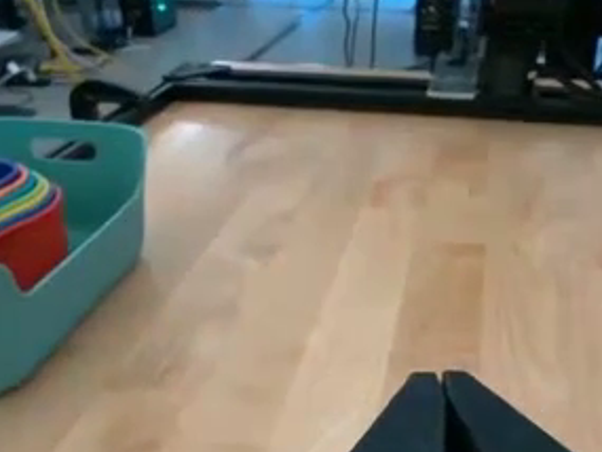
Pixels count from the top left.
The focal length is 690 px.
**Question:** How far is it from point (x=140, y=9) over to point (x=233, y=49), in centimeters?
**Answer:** Approx. 115.5 cm

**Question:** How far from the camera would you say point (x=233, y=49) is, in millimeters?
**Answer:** Approx. 4569 mm

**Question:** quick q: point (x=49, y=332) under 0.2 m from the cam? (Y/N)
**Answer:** N

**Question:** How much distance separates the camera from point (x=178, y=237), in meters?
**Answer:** Approx. 0.502 m

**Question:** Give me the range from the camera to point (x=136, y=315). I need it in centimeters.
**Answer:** Approx. 41.2 cm

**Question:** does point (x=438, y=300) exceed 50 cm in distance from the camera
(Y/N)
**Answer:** N

